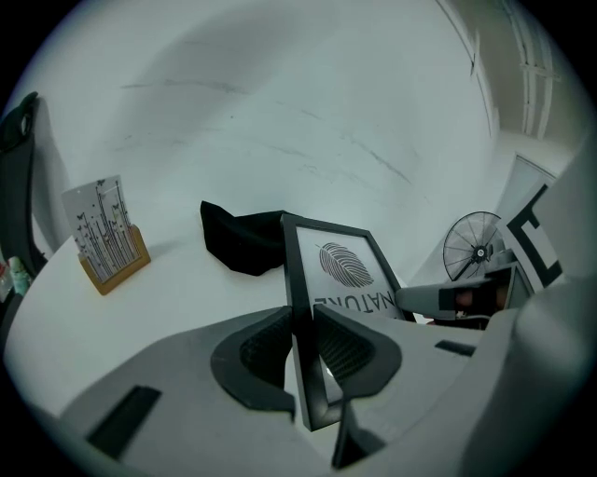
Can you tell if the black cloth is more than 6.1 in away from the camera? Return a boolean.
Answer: True
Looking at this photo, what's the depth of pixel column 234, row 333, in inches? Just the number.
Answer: 2.4
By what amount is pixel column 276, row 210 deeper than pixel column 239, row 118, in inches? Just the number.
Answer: 6.6
